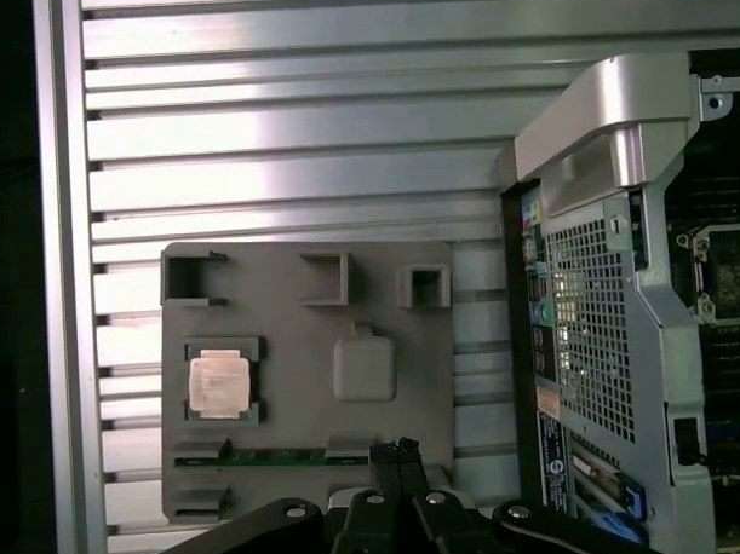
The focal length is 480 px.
* **the spot at pixel x=124, y=318 distance from viewpoint:** 37 centimeters
* **farther item, the spot at pixel x=693, y=70 vs the grey fixture at x=294, y=404:** The grey fixture at x=294, y=404
* **the spot at pixel x=159, y=257 camera range:** 37 centimeters
* **the spot at pixel x=230, y=26 observed depth:** 37 centimeters
* **the cpu at x=218, y=384 depth:** 34 centimeters
* **lens-to-spot at pixel x=207, y=409 distance:** 34 centimeters
* **the spot at pixel x=442, y=47 depth value:** 38 centimeters
* **Euclidean distance the cpu at x=218, y=384 to the grey fixture at x=294, y=404:** 6 centimeters
